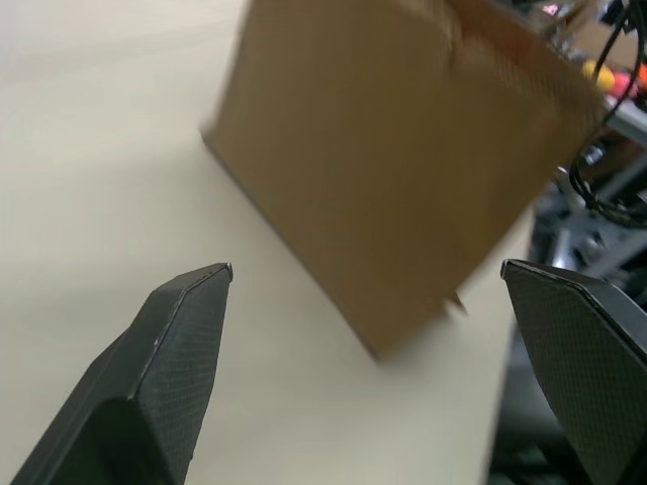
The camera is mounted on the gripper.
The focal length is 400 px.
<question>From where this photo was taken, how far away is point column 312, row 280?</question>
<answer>23.0 cm.</answer>
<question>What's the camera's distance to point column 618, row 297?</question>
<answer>6.9 cm.</answer>
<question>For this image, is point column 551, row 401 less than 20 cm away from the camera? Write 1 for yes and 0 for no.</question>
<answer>1</answer>
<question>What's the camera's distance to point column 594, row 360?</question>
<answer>6.7 cm.</answer>
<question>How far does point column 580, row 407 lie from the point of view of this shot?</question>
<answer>7.1 cm.</answer>
